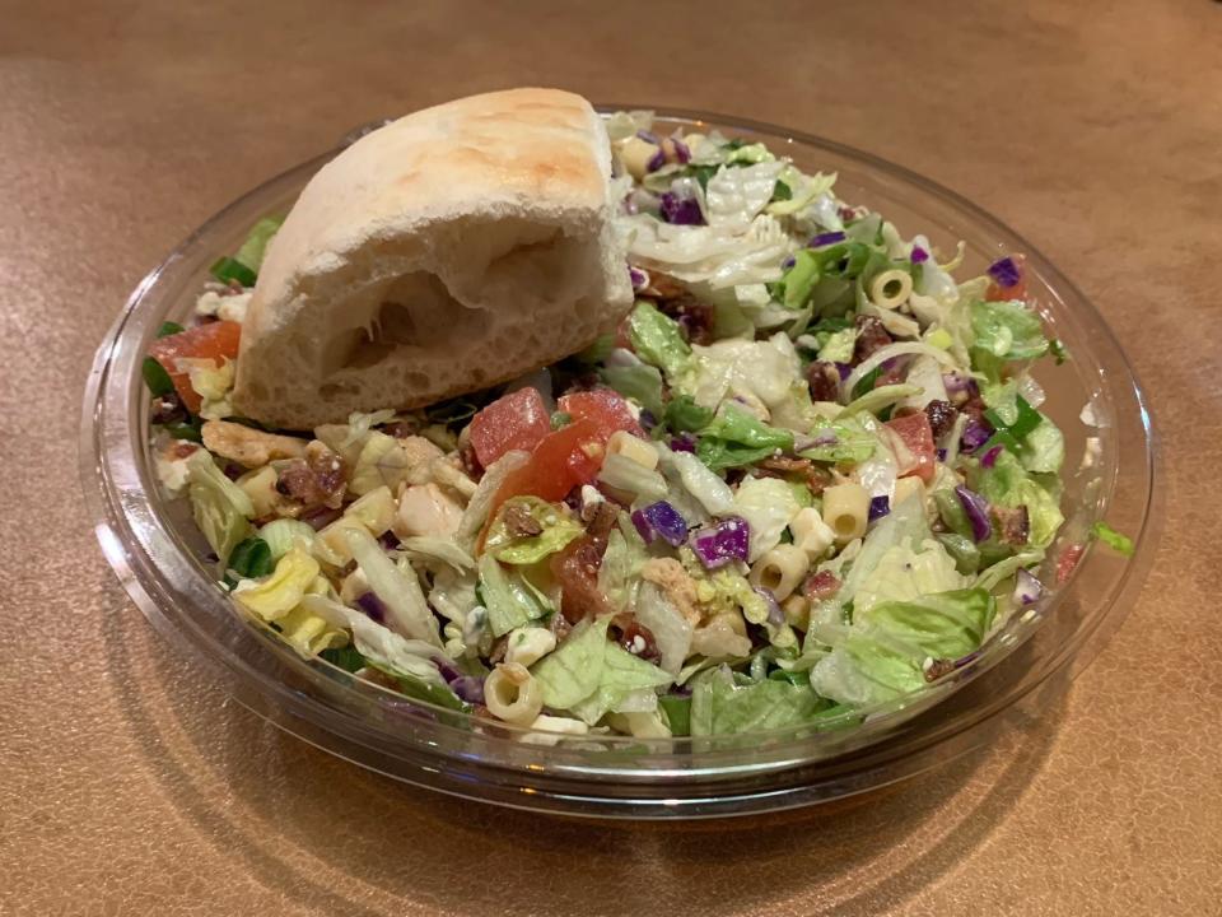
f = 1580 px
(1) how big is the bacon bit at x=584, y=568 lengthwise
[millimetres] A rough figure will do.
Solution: 28 millimetres
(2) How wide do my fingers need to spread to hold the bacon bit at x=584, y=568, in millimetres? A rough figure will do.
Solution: 11 millimetres
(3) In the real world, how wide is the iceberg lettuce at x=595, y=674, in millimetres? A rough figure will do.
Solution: 31 millimetres
